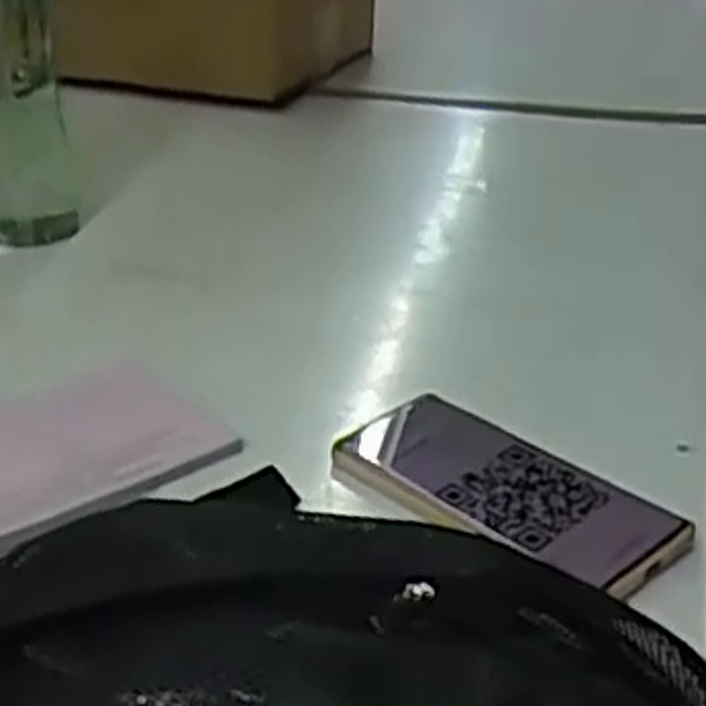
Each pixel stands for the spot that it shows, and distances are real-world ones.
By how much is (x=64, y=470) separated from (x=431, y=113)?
637mm

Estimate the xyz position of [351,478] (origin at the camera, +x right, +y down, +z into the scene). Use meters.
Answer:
(-0.001, 0.062, 0.589)

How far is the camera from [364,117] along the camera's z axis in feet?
3.64

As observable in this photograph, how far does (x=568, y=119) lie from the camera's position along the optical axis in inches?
42.23

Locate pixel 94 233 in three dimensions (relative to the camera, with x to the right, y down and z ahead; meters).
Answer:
(-0.181, -0.082, 0.854)

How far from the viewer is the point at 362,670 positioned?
1.367 feet

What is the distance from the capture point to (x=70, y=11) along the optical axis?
1.10 m

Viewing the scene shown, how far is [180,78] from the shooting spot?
3.766 ft

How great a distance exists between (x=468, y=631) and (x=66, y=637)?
0.470 feet

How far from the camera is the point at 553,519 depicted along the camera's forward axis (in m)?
0.55

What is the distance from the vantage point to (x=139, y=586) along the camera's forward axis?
0.40 metres

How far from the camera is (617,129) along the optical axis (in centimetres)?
108.7

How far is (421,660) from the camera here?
402mm

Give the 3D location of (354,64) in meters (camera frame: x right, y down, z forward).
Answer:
(0.000, -0.260, 1.139)
